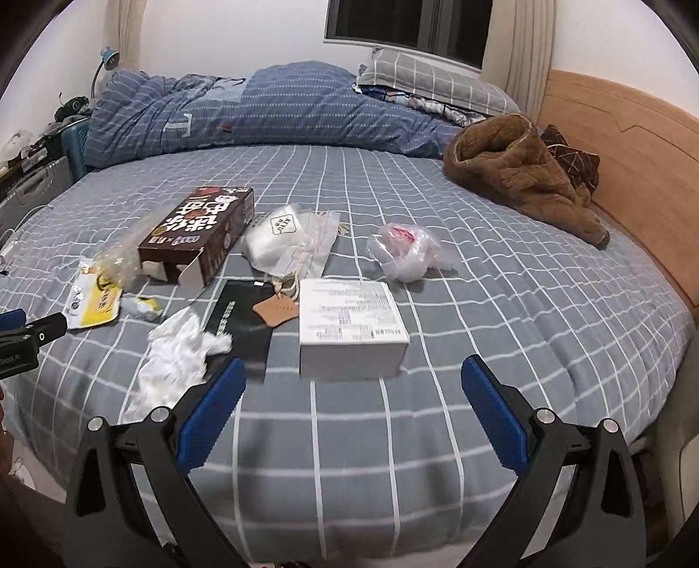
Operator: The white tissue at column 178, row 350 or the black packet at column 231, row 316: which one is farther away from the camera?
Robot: The black packet.
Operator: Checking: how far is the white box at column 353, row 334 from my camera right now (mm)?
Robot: 166mm.
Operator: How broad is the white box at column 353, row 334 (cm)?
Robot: 6.9cm.
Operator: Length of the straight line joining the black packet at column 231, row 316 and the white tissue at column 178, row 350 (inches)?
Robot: 2.7in.
